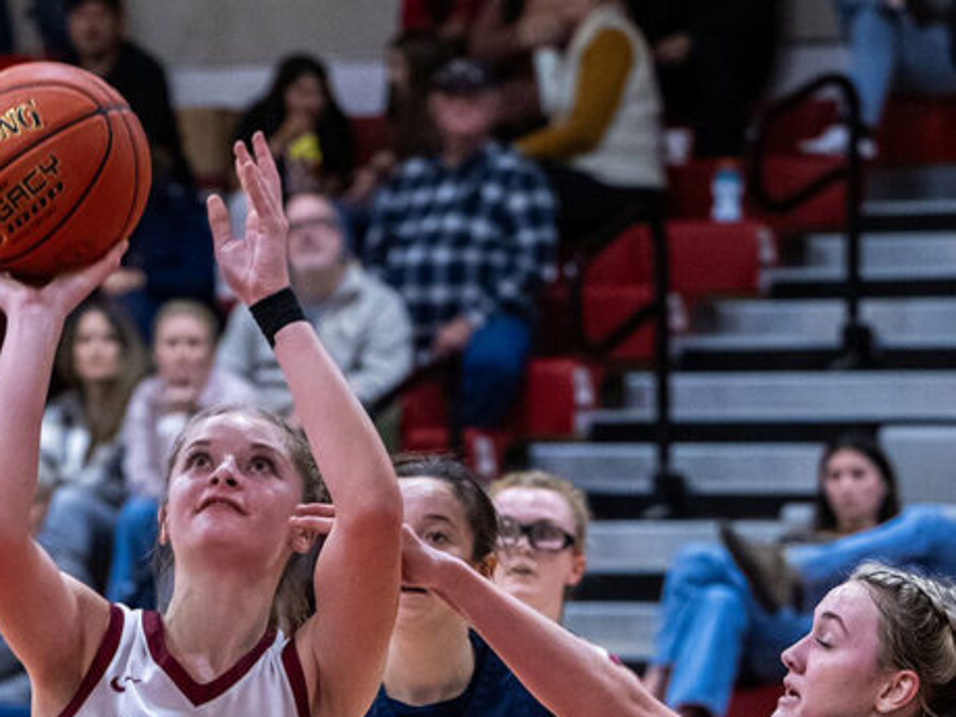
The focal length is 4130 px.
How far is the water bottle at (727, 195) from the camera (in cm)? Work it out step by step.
Edge pixels: (727, 160), (727, 222)
Real span ~ 23.9 cm
Span in pixels = 222 - 160 = 62 px
Distance = focal length * real span / span in pixels = 4130 * 23.9 / 62 = 1592.0 cm
